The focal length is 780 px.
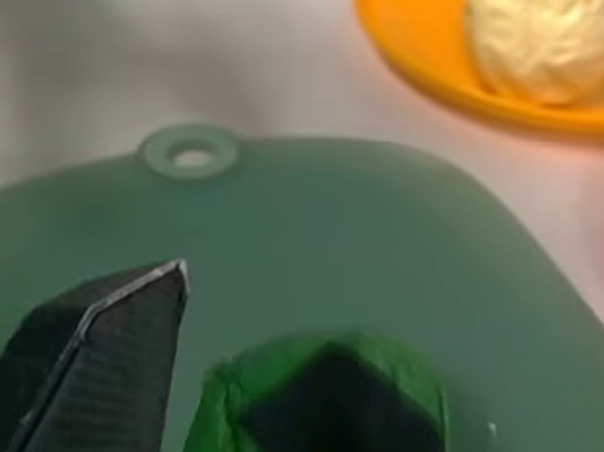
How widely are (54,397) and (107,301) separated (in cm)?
1.5

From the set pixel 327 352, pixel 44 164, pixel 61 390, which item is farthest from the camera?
pixel 44 164

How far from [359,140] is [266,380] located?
171 millimetres

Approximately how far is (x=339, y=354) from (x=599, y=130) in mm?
208

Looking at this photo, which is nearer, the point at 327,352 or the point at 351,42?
the point at 327,352

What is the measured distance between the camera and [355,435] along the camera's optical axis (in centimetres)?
15.2

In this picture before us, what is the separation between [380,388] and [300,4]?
0.29 metres

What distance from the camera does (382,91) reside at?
0.35 metres

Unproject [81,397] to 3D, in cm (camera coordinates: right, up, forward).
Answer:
(-2.0, -1.6, 7.2)

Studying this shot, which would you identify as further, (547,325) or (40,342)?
(547,325)

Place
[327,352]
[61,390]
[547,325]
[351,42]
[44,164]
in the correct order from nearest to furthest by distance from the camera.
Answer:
[61,390] < [327,352] < [547,325] < [44,164] < [351,42]

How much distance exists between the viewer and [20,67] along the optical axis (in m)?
0.35

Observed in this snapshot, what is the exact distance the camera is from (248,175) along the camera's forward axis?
0.960 feet

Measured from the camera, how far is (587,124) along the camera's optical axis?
31.6cm

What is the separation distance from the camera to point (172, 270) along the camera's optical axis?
98 mm

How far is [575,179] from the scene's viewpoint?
30.3cm

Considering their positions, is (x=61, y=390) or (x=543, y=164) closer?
(x=61, y=390)

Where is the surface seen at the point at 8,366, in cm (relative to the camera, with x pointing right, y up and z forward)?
(-2.6, -1.3, 7.2)

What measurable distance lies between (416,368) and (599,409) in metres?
0.08

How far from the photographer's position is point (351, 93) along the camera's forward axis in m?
0.34

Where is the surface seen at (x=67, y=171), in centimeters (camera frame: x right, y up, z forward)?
(-8.4, 2.0, 29.1)

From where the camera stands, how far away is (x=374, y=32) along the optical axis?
14.41 inches
